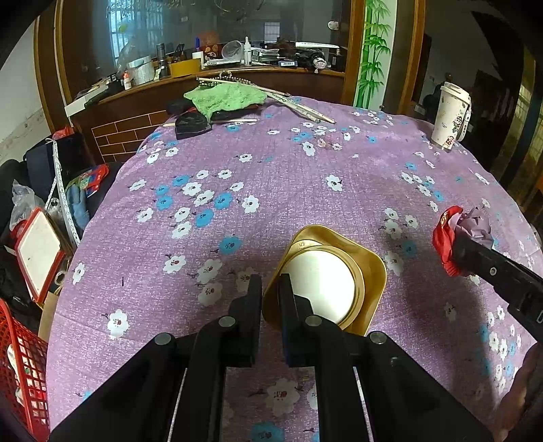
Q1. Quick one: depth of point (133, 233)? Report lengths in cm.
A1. Looks like 18.7 cm.

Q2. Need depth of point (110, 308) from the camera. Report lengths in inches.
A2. Point (110, 308) sits about 5.2 in away.

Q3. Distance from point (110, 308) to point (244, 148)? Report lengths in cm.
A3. Best guess: 27.0 cm.

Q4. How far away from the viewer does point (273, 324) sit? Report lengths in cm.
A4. About 11.9 cm from the camera.

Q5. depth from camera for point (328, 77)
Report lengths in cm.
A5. Roughly 55.0 cm.

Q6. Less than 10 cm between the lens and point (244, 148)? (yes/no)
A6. no

